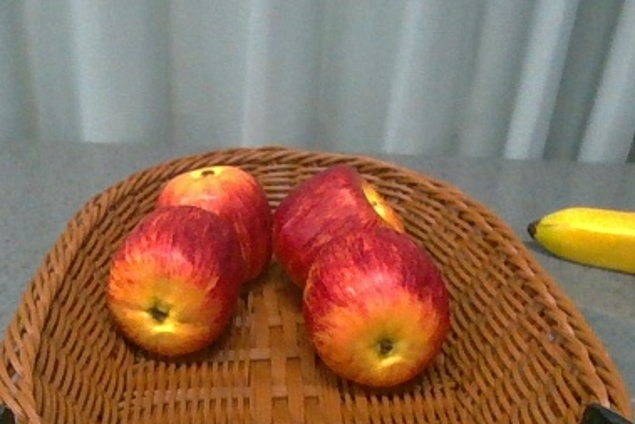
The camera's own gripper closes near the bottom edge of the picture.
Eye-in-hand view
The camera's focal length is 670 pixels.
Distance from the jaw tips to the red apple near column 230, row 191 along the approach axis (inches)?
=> Looks like 10 inches.
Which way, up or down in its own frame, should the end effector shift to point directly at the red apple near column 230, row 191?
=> It's down in the gripper's frame.
